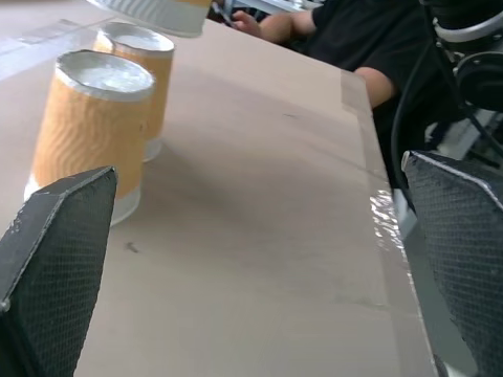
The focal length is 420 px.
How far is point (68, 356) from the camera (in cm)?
7.2
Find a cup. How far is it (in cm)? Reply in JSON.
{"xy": [95, 113], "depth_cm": 20.8}
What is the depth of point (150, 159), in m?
0.31
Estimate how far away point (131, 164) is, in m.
0.24
